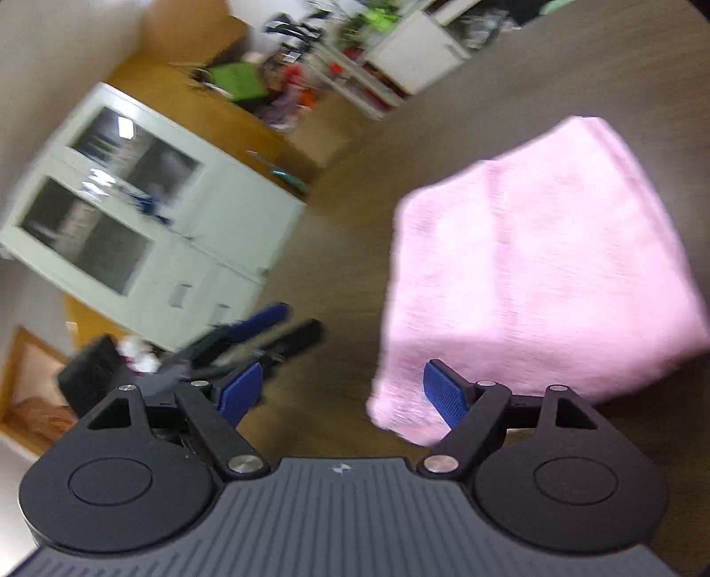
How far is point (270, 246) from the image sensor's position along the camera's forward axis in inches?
55.84

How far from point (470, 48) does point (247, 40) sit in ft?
5.807

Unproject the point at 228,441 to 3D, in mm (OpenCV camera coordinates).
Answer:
(-25, 33, 64)

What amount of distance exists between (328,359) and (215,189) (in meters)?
1.224

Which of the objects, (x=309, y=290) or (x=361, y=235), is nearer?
(x=361, y=235)

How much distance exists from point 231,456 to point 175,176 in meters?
1.479

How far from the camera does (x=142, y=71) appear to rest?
4.603ft

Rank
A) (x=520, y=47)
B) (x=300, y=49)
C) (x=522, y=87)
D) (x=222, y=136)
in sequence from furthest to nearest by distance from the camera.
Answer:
(x=222, y=136) → (x=300, y=49) → (x=520, y=47) → (x=522, y=87)

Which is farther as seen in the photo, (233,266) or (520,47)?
(233,266)

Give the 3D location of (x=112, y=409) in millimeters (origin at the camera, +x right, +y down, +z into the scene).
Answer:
(-61, 31, 68)

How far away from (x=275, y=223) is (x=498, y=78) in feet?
4.086

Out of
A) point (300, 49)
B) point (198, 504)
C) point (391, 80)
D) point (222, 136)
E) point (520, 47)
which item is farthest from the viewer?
point (222, 136)

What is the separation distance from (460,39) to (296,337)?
1565 millimetres

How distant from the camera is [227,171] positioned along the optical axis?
1.324m

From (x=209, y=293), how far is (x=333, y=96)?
1264 mm

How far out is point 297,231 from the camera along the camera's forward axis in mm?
649

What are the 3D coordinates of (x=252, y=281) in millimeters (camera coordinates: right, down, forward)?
(-385, -43, 1361)

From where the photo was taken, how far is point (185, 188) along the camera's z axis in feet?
4.084

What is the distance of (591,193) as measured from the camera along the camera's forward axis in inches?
5.74

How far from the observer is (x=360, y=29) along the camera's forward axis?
4.430 ft

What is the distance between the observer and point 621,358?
10.0 centimetres

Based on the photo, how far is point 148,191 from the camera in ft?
3.860

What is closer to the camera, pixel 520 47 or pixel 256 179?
pixel 520 47
